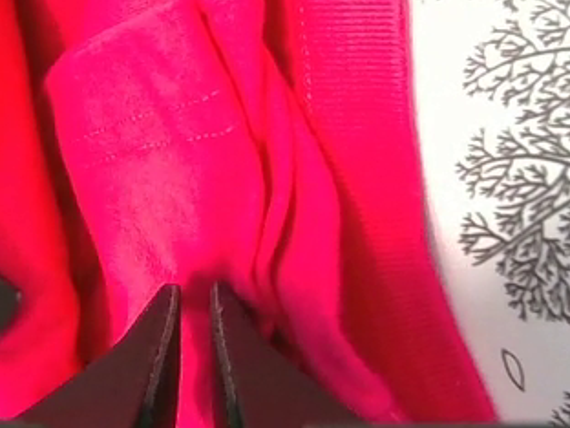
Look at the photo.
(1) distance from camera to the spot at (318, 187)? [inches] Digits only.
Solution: 4.7
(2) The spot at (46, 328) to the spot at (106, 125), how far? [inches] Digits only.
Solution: 1.9
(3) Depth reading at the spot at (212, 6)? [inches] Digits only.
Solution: 5.1
